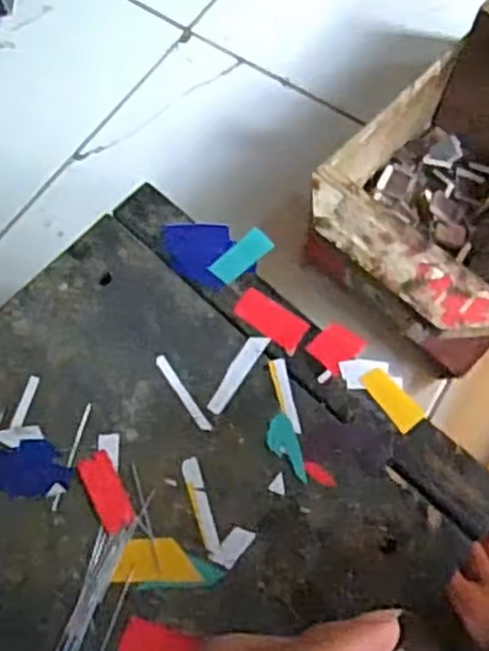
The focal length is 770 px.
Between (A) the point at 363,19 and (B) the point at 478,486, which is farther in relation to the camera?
(A) the point at 363,19

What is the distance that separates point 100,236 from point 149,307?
5.4 cm

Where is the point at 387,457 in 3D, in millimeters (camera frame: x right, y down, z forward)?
(76, 69, 425)

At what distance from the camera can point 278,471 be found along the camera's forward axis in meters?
0.423

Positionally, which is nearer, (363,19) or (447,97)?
(447,97)

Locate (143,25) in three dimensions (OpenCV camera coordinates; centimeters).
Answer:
(-10.5, -31.1, 76.5)

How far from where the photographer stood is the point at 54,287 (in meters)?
0.455

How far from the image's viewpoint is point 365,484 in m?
0.420

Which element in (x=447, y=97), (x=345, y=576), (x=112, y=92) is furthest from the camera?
(x=112, y=92)

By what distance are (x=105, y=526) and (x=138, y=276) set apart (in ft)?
0.454

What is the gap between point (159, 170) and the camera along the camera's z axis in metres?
0.708

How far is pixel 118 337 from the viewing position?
447mm

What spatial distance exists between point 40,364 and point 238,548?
0.481 ft

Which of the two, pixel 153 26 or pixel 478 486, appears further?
pixel 153 26

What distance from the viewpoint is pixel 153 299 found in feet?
1.484

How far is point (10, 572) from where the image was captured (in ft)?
1.324

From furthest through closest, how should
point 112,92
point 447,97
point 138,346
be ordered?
1. point 112,92
2. point 447,97
3. point 138,346

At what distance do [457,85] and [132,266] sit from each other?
34.7 cm

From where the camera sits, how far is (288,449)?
427 mm

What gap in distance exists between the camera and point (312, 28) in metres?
0.765

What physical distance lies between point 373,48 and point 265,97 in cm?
12.8

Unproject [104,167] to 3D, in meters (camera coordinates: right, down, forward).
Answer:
(-0.131, -0.147, 0.705)

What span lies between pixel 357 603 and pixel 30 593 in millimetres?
161
